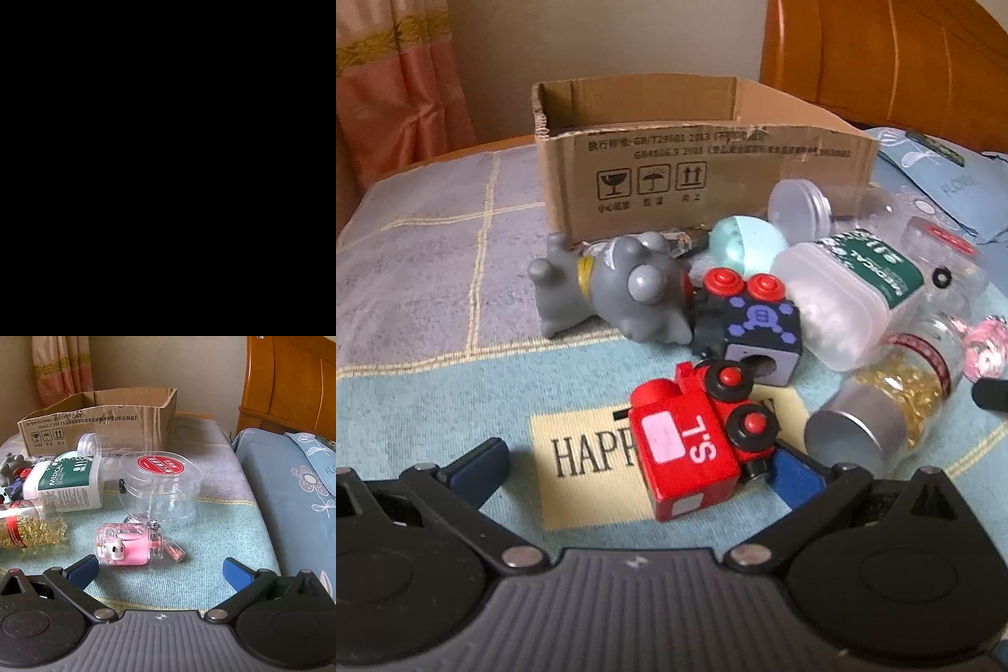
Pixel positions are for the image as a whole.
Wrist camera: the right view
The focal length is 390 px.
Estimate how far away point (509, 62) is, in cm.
68.6
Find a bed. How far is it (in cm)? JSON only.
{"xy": [396, 396], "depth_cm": 16.5}
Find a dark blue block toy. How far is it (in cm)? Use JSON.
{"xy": [751, 325], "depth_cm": 16.1}
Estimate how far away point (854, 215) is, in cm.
27.4
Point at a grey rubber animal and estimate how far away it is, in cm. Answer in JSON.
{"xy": [610, 292], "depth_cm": 16.3}
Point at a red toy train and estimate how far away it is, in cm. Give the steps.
Pixel: (696, 440)
Endpoints: (638, 453), (769, 410)
Size in the image = √((769 − 638)² + (453 − 410)²) = 138 px
Real size ≈ 4.6 cm
Depth = focal length × real size / size in the image = 390 × 4.6 / 138 = 13.0 cm
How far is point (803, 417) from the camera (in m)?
0.16
